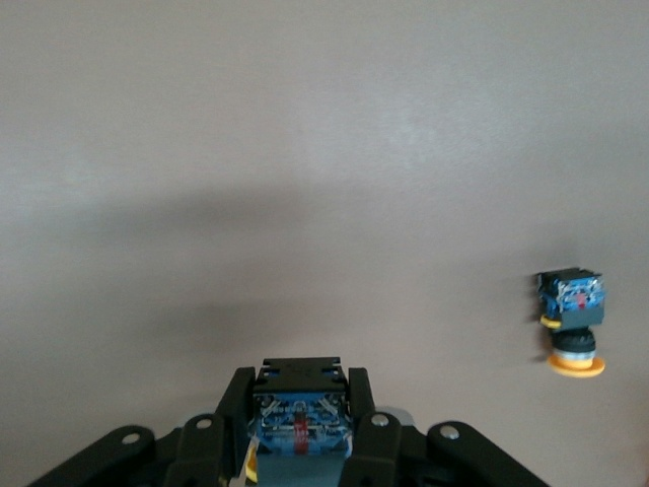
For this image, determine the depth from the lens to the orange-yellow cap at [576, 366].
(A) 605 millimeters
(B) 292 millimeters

B

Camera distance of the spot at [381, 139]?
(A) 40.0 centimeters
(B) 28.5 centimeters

B

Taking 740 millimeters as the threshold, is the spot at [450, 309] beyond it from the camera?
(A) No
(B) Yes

A

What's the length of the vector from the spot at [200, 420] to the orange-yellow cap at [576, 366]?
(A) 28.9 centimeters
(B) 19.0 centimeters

A

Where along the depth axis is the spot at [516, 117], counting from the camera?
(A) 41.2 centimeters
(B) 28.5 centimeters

B

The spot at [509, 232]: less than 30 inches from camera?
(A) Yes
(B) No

A

